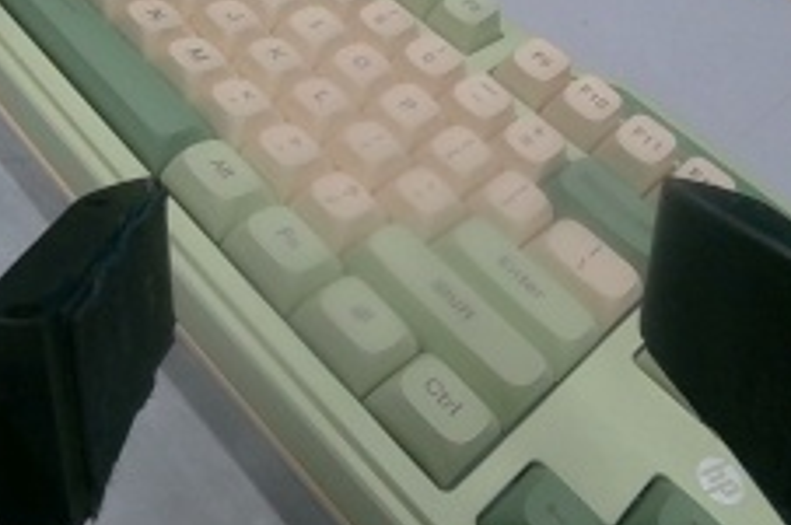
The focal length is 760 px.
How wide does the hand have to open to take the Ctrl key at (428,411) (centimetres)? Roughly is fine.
About 2 centimetres
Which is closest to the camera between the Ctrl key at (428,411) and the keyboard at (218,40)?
The Ctrl key
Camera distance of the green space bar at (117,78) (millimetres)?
About 186 millimetres
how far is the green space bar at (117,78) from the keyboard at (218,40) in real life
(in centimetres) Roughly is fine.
About 3 centimetres
